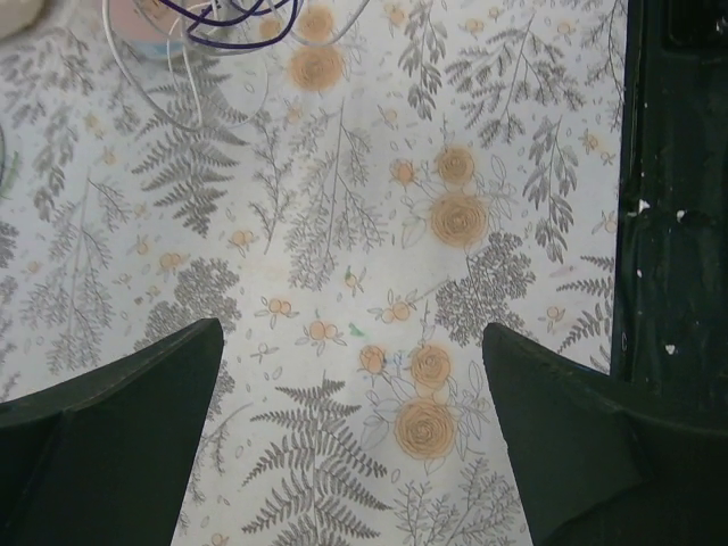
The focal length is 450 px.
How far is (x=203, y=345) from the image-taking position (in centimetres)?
13.2

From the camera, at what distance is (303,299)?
32.5cm

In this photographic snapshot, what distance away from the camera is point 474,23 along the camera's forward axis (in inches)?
13.81

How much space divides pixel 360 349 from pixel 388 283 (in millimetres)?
51

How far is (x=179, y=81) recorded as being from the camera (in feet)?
1.237

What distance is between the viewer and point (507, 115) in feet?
1.089

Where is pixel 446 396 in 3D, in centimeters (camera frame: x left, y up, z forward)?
(-6.1, -8.0, 29.9)

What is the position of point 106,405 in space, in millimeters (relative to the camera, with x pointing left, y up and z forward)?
(46, -24, 81)

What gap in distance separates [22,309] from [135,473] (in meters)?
0.343

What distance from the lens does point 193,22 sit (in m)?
0.348

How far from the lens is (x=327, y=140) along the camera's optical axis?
0.348 m

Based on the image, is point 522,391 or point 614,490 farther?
point 522,391

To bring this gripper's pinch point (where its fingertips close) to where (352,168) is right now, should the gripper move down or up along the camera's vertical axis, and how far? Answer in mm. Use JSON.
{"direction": "up", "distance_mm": 100}

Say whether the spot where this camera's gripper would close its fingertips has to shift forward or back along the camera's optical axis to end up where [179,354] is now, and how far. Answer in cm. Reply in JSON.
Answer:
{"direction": "back", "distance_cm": 3.5}

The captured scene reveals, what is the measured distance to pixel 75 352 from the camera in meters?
0.341

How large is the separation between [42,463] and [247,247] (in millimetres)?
281

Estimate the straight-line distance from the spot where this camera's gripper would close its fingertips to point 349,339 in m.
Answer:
0.167

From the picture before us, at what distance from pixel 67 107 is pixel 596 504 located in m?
0.467

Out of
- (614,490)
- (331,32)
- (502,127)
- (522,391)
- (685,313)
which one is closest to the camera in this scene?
(614,490)

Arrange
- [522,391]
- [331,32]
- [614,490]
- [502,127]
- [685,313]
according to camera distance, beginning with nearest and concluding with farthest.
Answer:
[614,490], [522,391], [685,313], [502,127], [331,32]

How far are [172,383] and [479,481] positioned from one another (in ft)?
0.787

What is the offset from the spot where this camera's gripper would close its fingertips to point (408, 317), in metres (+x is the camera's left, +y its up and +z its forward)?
(-0.039, -0.010, 0.163)

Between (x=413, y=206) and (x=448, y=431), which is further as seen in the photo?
(x=413, y=206)

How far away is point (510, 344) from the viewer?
4.85 inches

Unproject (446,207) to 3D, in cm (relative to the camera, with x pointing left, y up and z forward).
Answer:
(-6.6, 5.1, 32.4)

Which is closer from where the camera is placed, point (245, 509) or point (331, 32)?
point (245, 509)

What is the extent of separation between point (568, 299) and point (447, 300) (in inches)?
3.17
